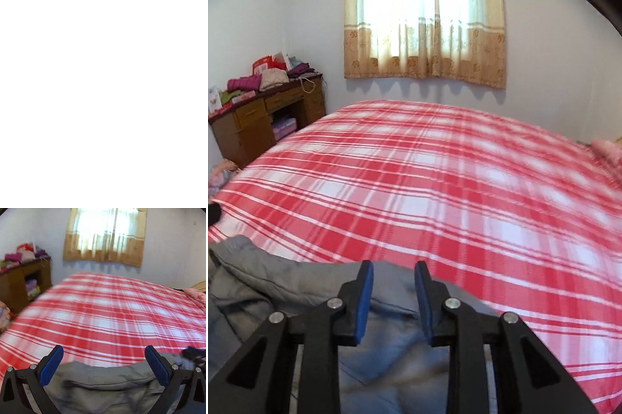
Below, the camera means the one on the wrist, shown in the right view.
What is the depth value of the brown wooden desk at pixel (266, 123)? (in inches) 44.0 inches.
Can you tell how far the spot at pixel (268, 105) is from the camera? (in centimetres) 107.1 centimetres.
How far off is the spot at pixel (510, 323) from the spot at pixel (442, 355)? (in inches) 4.7 inches.
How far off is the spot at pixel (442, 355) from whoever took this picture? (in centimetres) 14.4 centimetres.
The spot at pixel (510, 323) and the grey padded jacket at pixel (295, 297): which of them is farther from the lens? The grey padded jacket at pixel (295, 297).
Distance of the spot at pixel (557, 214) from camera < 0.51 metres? Yes.
